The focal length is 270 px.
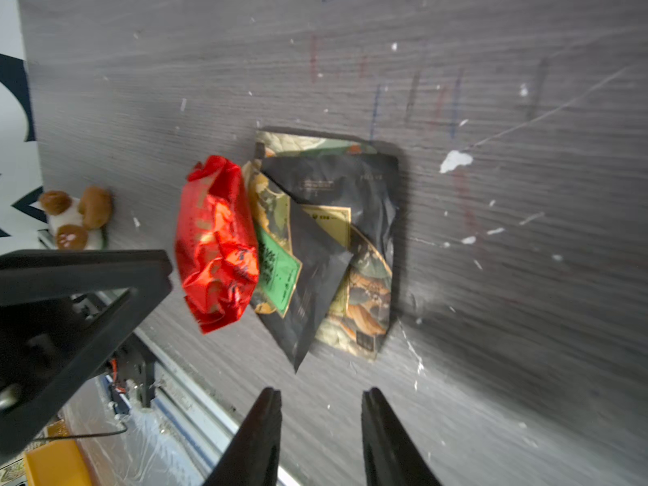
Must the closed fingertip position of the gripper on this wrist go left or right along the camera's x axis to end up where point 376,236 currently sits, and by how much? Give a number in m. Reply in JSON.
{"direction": "right", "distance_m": 0.020}

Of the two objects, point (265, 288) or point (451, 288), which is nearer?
point (451, 288)

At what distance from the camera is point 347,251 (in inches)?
4.57

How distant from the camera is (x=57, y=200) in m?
0.29

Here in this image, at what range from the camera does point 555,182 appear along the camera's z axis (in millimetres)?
85

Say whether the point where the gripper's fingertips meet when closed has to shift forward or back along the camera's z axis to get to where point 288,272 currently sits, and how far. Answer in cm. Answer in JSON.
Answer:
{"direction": "forward", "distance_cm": 4.0}

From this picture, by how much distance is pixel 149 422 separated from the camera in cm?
31.6

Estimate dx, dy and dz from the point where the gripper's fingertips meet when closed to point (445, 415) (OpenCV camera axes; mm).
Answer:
(51, 20, 24)

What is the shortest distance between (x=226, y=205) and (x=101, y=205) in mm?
241

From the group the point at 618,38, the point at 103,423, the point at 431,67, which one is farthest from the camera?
the point at 103,423

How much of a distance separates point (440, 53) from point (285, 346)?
5.57 inches

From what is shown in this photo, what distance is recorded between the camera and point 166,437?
0.29m

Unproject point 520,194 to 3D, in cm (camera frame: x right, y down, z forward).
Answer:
(6.7, -1.5, 9.1)

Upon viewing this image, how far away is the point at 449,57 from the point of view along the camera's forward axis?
0.317 feet

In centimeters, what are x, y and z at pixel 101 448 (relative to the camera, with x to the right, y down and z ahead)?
(-36.9, 31.9, 45.8)

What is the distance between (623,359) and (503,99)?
0.09 meters

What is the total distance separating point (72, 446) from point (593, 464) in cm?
79.6

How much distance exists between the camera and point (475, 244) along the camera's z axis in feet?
0.33

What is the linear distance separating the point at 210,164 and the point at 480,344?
0.14 m

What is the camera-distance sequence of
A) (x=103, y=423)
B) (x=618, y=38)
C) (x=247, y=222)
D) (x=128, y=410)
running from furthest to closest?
(x=103, y=423)
(x=128, y=410)
(x=247, y=222)
(x=618, y=38)

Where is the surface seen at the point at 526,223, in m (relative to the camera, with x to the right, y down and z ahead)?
(0.069, -0.006, 0.091)

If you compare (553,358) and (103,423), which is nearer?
(553,358)

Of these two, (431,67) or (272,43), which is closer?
(431,67)

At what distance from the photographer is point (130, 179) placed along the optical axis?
26.2cm

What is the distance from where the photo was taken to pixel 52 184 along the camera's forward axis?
42.2 cm

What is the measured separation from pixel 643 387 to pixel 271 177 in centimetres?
15.7

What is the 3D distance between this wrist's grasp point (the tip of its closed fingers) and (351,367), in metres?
0.05
